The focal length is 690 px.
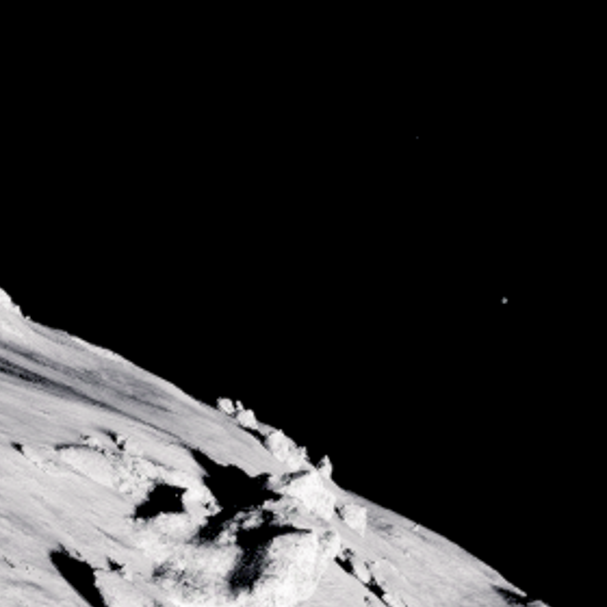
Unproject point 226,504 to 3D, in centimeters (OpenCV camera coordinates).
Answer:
(-222, 614, 2037)

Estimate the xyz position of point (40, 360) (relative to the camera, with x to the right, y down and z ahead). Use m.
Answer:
(-16.30, 4.22, 46.14)

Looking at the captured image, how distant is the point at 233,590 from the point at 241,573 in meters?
0.45

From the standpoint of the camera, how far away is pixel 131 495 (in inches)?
627

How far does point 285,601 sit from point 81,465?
17.6 ft

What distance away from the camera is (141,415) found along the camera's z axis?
1724 inches

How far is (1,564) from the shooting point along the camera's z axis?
370 inches

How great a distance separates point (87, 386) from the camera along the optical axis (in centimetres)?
4367

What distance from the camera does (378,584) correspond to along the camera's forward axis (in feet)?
78.5

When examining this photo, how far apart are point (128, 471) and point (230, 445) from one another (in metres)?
40.4

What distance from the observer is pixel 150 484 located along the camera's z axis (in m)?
17.1

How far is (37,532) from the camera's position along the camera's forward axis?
1121cm

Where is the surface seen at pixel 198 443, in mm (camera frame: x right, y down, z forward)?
(-6779, 9757, 46449)

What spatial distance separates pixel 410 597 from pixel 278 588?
130ft

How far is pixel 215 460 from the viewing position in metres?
25.1

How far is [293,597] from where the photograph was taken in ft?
44.2

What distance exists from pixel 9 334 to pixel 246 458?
18724mm
